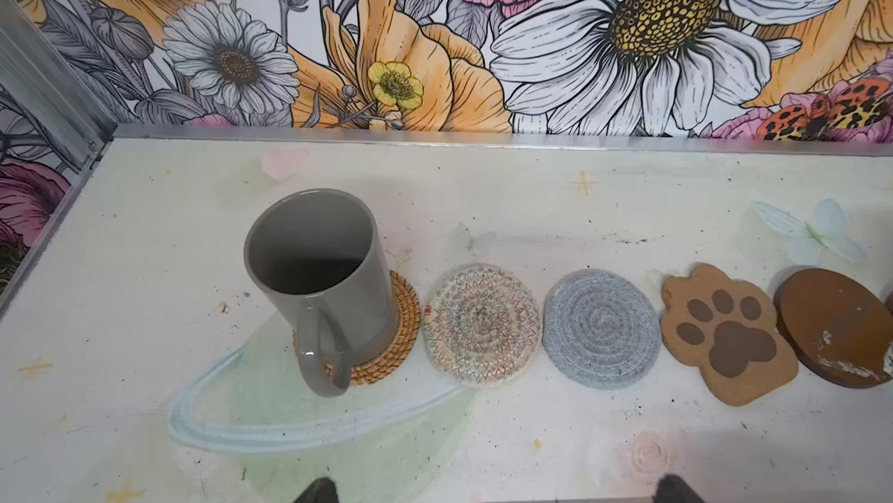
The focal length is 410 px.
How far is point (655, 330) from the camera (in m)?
0.369
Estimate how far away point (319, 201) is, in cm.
28.2
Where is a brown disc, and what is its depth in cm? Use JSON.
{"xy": [835, 322], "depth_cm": 37.7}
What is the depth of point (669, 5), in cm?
40.3
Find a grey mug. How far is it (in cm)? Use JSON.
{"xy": [313, 253], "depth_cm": 30.9}
